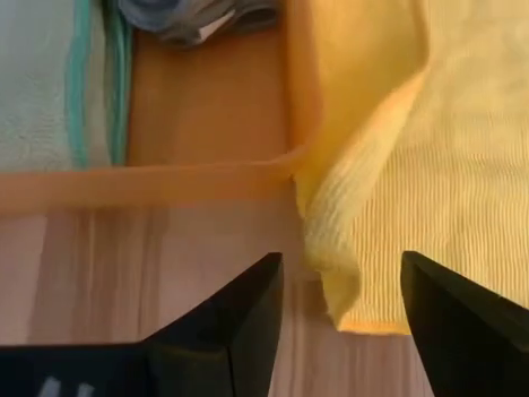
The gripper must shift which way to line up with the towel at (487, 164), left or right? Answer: right
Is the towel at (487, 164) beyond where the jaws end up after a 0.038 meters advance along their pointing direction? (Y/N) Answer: Y
